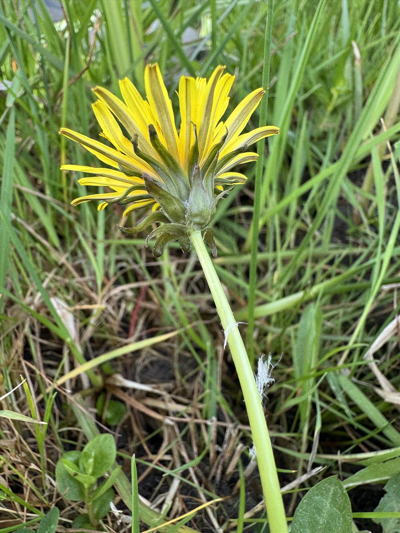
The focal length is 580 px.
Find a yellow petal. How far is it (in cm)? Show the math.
Pixel: (161, 106)
Edge pixels: (149, 64), (177, 160)
Span in pixels = √((177 − 149)² + (160 − 64)²) = 100 px
Real span ≈ 1.9 cm
Distance from the camera = focal length × real span / span in pixels = 580 × 1.9 / 100 = 11.0 cm
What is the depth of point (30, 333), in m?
0.161
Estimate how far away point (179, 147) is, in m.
0.114
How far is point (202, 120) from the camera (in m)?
0.110
